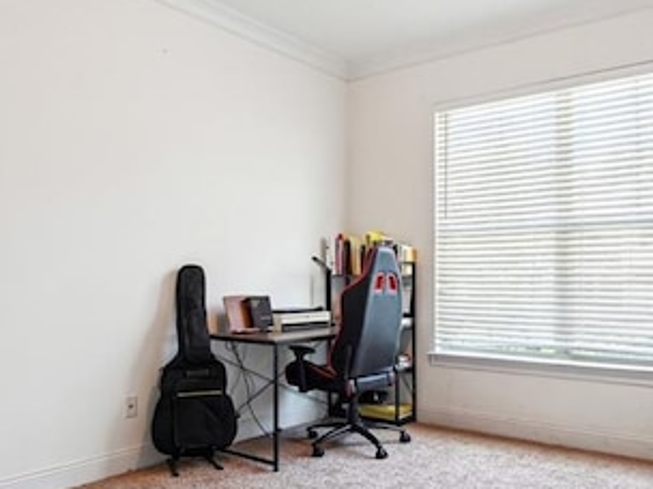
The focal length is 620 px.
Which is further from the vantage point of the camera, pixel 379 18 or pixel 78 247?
pixel 379 18

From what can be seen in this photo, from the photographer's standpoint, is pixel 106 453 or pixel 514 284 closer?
pixel 106 453

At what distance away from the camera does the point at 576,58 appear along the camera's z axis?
3.63m

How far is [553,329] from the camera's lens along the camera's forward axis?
364 centimetres

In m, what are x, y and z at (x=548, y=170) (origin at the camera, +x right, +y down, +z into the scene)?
(1.39, -0.45, 3.75)

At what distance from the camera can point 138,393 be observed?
334cm

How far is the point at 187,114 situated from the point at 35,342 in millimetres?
1491

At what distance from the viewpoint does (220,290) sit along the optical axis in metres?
3.76

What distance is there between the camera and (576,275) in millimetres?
3579

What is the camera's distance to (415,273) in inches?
168

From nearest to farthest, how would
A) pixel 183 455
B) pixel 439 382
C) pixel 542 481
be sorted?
pixel 542 481, pixel 183 455, pixel 439 382

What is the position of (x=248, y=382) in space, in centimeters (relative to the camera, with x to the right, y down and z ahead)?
(-47, 88, 387)

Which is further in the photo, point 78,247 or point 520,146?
point 520,146

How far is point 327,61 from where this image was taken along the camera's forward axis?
4.57 metres

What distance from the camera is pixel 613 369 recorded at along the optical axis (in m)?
3.31

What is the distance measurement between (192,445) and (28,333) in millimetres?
972

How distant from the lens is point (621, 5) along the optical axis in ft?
11.3

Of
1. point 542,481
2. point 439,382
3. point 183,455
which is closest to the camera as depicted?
point 542,481

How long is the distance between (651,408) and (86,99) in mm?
3346

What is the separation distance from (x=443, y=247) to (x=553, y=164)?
91 cm

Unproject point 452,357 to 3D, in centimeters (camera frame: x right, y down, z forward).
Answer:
(86, 77, 405)

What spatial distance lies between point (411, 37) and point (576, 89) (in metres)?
1.16

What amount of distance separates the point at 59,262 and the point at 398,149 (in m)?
2.35
